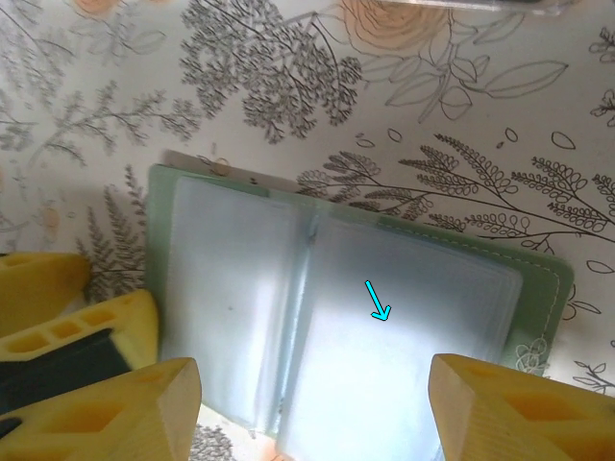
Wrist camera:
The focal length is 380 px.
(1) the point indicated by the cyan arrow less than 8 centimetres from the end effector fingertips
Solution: Yes.
